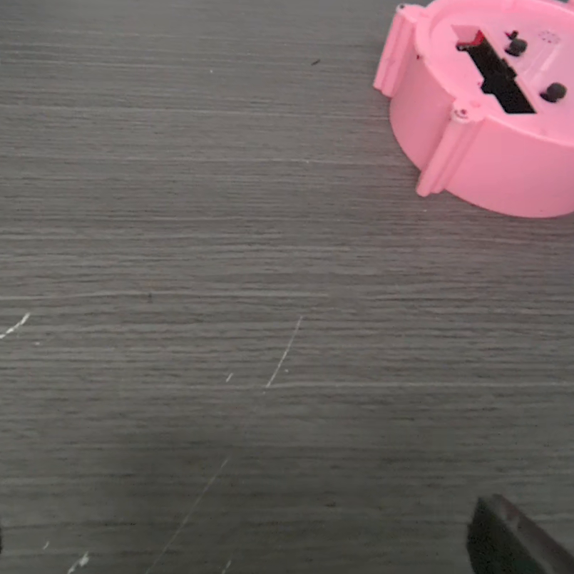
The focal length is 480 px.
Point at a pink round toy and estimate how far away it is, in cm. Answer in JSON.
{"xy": [527, 90], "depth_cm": 19.5}
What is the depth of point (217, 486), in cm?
13.8
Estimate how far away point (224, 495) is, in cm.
13.7
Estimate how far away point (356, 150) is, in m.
0.224
